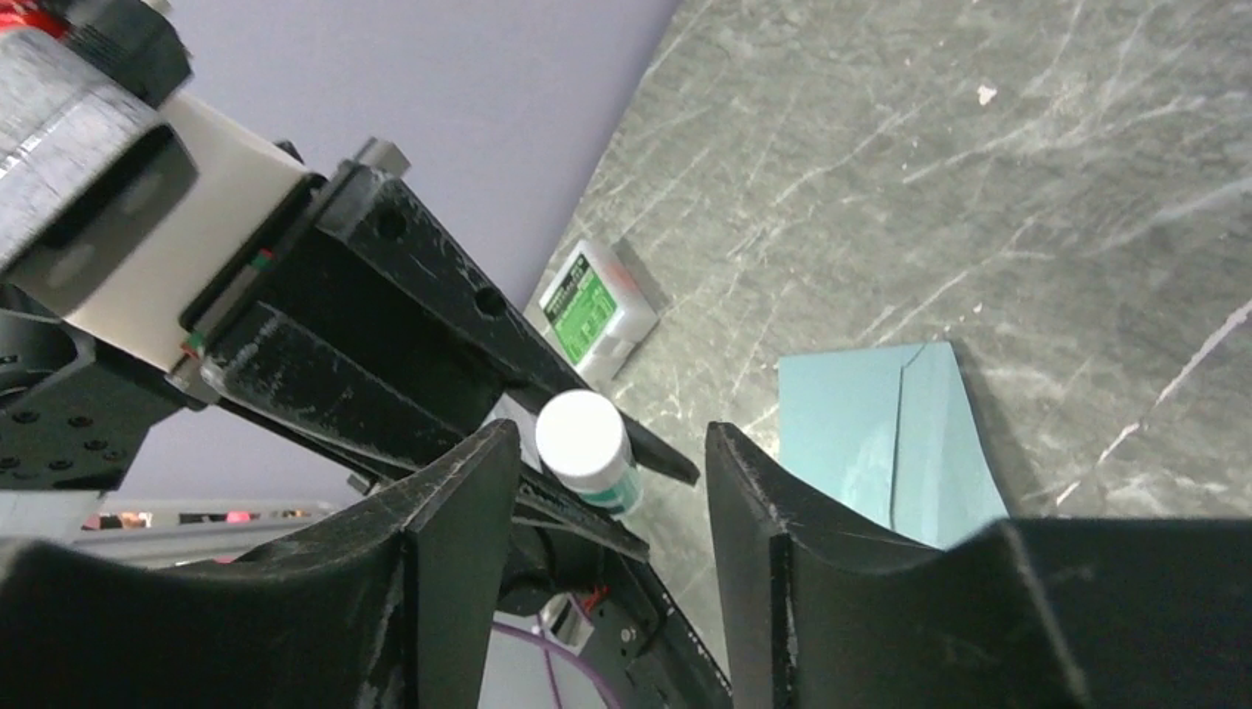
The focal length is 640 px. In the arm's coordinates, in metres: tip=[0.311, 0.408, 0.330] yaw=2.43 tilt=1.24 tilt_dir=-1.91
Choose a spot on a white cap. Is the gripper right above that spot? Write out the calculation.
White cap: at (580, 429)
Going straight down, the gripper lands at: (612, 431)
Offset right in the picture ≈ 0.000 m
Offset up in the picture ≈ 0.000 m
Picture right, in the arm's axes = (cos(yaw), sin(yaw)) = (cos(2.43), sin(2.43)) = (-0.757, 0.653)
Picture up, in the arm's axes = (-sin(yaw), cos(yaw)) = (-0.653, -0.757)
Move = offset right · picture right + offset up · picture up = 0.000 · (-0.757, 0.653) + 0.000 · (-0.653, -0.757) = (0.000, 0.000) m
Goal = tip + move = (0.311, 0.408) + (0.000, 0.000) = (0.311, 0.408) m
Distance to move = √(0.000² + 0.000²) = 0.000 m
Lined up (within 0.02 m)? 0.000 < 0.02, so yes
